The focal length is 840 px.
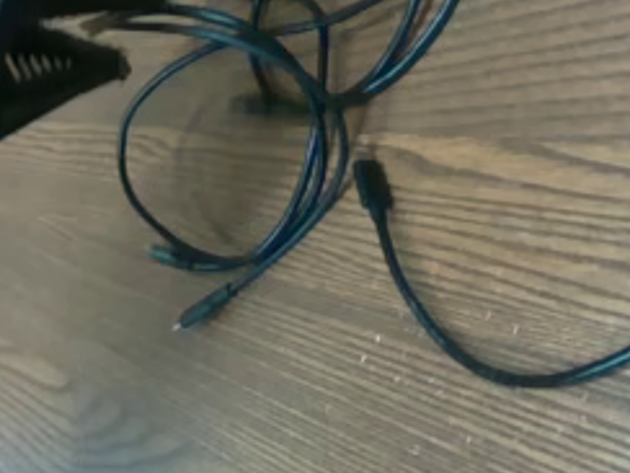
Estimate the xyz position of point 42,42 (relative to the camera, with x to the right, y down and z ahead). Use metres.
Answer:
(-0.107, -0.076, 0.334)

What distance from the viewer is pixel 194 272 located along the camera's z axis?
444 millimetres

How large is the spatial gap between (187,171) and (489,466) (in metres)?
0.251

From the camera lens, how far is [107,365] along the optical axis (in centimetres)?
48.9

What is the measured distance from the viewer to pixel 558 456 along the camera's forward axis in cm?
27.1

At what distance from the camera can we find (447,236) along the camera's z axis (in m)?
0.326

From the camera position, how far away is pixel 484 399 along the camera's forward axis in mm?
297

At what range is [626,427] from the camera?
0.845 ft

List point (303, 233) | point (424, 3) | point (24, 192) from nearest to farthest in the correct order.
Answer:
point (424, 3) → point (303, 233) → point (24, 192)

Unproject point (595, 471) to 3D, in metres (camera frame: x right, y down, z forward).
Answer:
(0.089, 0.074, 0.261)

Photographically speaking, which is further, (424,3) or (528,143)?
(424,3)

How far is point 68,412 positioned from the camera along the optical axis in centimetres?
51.1

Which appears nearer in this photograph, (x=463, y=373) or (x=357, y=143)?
(x=463, y=373)

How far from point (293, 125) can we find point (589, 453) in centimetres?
21.5

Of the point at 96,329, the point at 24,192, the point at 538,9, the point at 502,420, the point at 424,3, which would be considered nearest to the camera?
the point at 502,420

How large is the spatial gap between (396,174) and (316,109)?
2.27 inches

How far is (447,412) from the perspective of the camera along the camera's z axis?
0.308 metres

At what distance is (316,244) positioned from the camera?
379mm

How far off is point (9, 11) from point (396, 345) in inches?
7.29

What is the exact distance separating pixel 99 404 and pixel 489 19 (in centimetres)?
30.9

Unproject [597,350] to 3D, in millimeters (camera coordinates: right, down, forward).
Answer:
(92, 37, 270)

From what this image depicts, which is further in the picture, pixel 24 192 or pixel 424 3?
pixel 24 192

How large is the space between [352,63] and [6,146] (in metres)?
0.392
